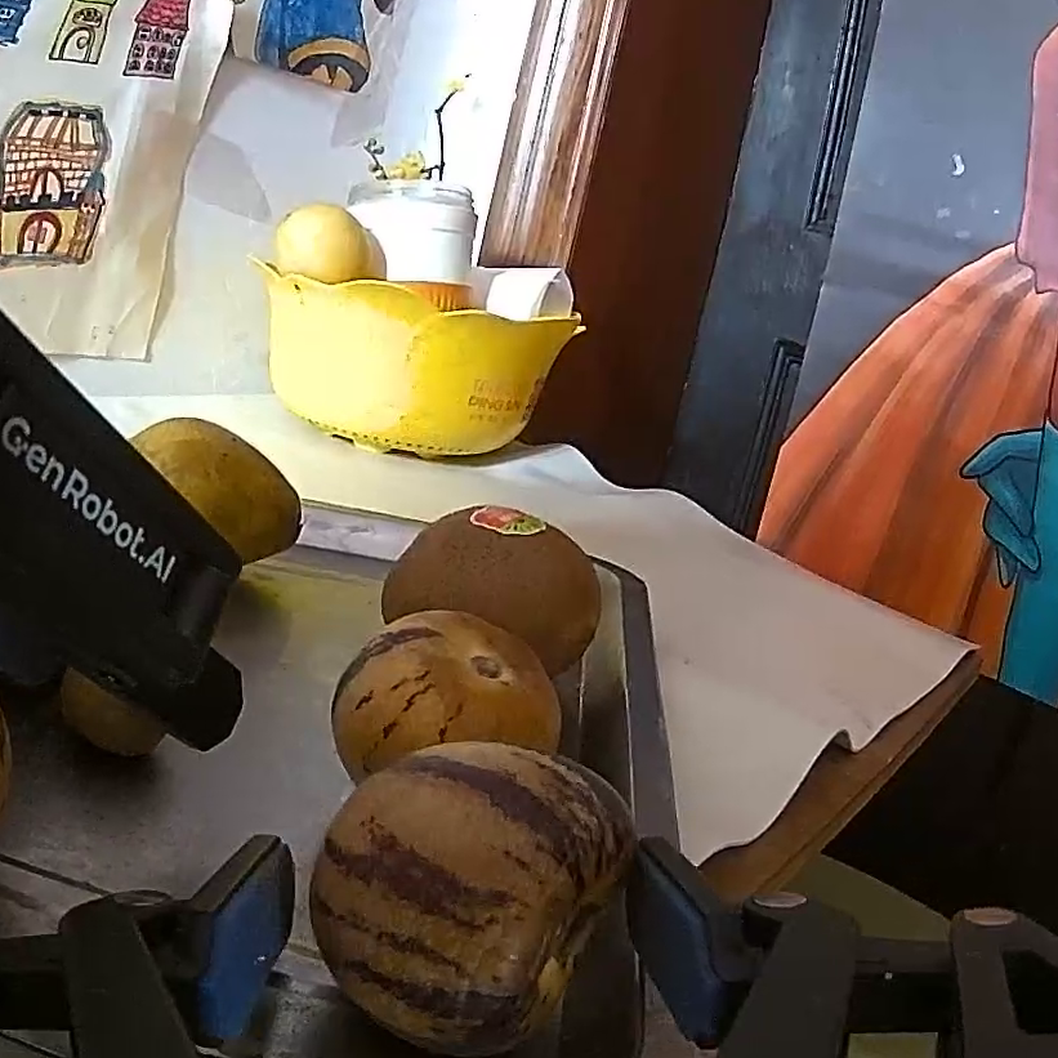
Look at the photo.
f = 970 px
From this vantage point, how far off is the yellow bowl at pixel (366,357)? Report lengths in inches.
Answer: About 20.5 inches.
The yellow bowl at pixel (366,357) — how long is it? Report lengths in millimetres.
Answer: I make the yellow bowl at pixel (366,357) about 162 millimetres.
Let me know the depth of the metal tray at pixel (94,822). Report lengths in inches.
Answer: I'd estimate 7.4 inches.
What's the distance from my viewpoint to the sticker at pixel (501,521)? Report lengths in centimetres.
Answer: Roughly 27.4 centimetres from the viewpoint.
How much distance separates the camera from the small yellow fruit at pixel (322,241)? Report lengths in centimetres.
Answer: Roughly 49.7 centimetres from the viewpoint.
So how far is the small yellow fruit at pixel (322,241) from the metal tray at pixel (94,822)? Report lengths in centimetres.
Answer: Somewhere around 39.9 centimetres.
